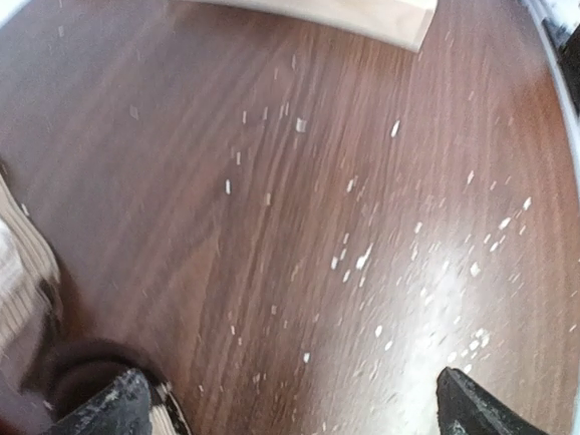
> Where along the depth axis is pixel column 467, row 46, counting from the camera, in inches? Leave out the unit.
11.2
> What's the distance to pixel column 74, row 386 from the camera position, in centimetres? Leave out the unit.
12.7
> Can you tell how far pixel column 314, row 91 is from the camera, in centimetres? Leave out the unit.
24.0
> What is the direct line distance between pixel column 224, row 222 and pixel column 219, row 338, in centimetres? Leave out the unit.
6.7
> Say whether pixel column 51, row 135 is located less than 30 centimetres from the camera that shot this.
Yes
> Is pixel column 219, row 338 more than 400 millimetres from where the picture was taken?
No
